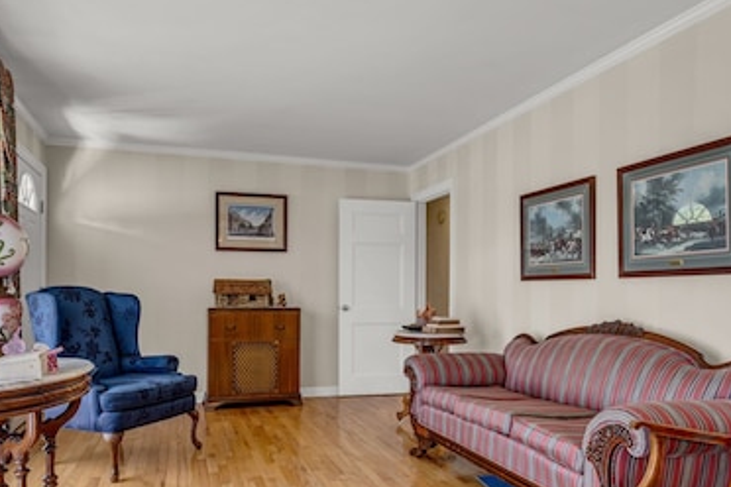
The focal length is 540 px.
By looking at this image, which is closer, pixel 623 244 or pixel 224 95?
pixel 623 244

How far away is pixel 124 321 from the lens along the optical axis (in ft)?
12.6

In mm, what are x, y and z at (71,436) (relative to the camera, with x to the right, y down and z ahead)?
(-2233, 1481, 3992)

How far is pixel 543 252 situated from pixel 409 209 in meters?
2.29

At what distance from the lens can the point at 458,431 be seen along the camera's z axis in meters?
3.08

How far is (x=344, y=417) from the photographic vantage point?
462cm

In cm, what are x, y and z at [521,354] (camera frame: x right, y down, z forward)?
(105, 76, 362)

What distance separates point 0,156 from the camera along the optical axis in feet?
10.8

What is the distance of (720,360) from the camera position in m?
2.61

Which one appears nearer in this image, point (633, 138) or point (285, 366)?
point (633, 138)

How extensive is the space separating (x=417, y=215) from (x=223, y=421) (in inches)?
118

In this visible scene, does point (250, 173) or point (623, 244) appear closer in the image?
point (623, 244)

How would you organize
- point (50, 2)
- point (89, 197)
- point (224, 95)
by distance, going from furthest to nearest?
1. point (89, 197)
2. point (224, 95)
3. point (50, 2)

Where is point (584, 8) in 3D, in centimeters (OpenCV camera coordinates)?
(109, -115, 284)

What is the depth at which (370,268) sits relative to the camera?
5.80 m

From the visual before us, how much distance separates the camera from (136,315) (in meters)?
3.87

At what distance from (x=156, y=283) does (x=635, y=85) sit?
169 inches

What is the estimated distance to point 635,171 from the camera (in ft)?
10.3

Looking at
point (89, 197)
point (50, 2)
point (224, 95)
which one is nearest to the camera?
point (50, 2)

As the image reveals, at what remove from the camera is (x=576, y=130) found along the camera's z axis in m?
3.63

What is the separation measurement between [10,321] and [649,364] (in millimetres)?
2885

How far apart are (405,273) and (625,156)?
2982mm

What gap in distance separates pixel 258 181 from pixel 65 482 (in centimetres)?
339
